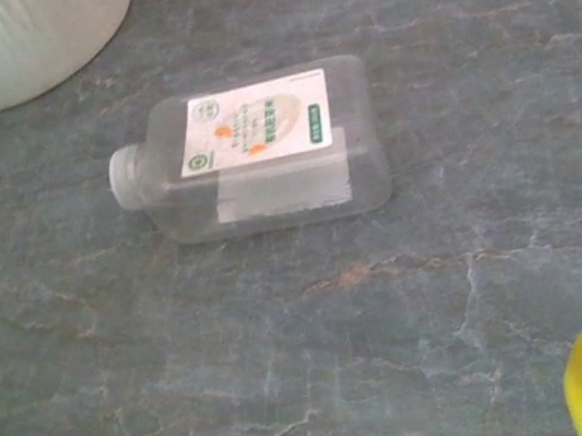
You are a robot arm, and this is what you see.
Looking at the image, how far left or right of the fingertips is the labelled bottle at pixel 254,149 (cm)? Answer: left: 1.0 cm
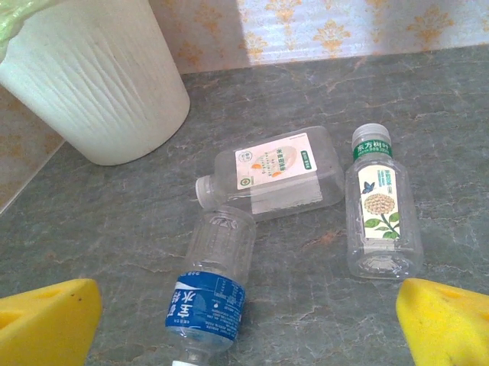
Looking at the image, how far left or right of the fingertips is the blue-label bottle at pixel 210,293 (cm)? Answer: left: 3.1 cm
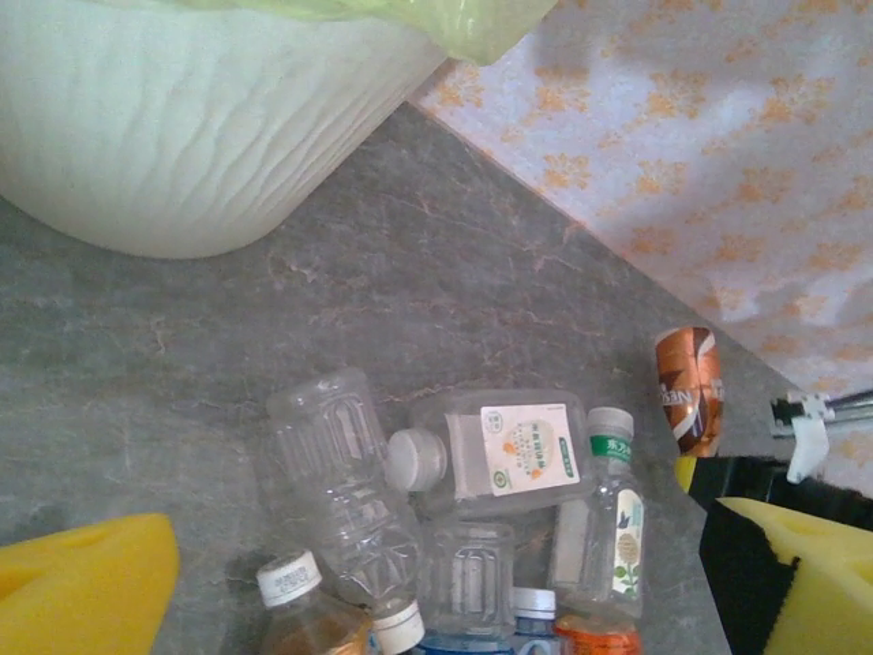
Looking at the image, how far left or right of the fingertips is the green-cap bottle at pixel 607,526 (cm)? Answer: right: 13.0 cm
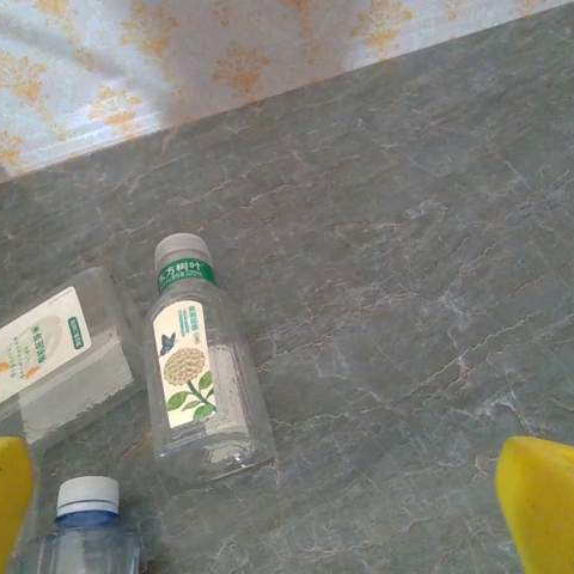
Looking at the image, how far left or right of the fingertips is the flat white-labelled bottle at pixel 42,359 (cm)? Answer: left: 14.0 cm
